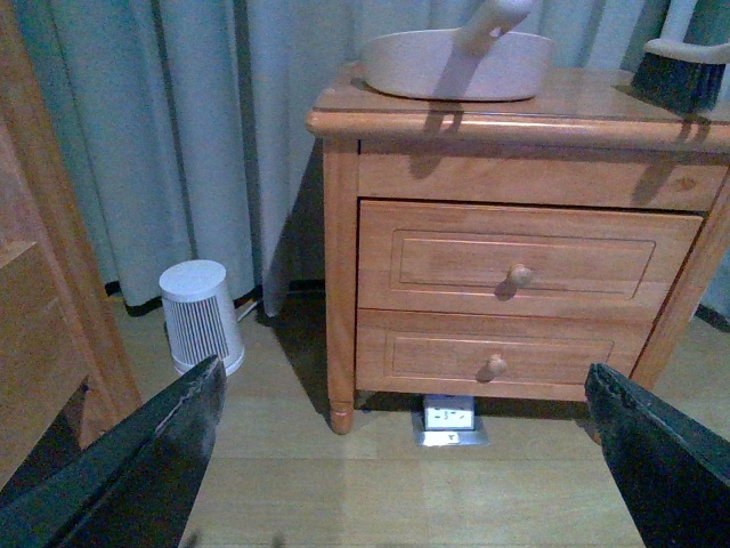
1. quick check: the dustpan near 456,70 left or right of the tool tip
Right, as far as I can tell.
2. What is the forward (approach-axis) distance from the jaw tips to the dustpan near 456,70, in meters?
That'd be 0.405 m.
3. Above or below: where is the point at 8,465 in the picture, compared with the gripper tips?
In the picture, the point at 8,465 is below the gripper tips.
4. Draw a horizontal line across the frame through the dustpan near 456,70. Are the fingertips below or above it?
The fingertips appear below the dustpan near 456,70 in the frame.
